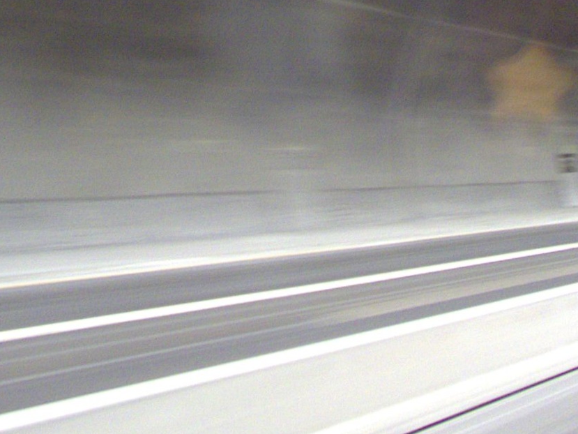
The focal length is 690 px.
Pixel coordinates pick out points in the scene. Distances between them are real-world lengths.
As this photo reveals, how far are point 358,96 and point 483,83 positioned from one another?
3996mm

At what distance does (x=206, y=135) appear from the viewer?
11.5m

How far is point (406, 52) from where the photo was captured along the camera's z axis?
45.8 feet

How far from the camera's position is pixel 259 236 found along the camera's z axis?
37.5ft

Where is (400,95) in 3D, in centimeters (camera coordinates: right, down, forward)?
(234, -245, 1431)

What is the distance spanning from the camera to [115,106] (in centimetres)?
1040

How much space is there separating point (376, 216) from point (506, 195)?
15.3ft

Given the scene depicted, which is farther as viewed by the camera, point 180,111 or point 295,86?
point 295,86

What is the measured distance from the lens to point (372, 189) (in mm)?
14014

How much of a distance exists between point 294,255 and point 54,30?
4.61m

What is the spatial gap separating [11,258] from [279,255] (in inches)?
144

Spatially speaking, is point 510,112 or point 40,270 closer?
point 40,270

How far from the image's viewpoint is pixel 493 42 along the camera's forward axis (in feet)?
50.6

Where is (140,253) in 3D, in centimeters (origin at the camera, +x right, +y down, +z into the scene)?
(-205, 47, 966)

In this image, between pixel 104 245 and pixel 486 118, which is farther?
pixel 486 118

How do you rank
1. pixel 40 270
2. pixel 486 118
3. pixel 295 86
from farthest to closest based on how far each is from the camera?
pixel 486 118 → pixel 295 86 → pixel 40 270

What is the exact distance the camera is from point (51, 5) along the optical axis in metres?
9.35

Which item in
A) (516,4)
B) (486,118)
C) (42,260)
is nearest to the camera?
(42,260)

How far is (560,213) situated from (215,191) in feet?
30.0

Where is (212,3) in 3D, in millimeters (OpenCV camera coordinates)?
(-1220, -3257, 10747)

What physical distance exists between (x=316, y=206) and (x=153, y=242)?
11.3ft

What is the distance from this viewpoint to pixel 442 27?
46.4 ft

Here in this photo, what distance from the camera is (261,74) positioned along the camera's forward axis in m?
11.9
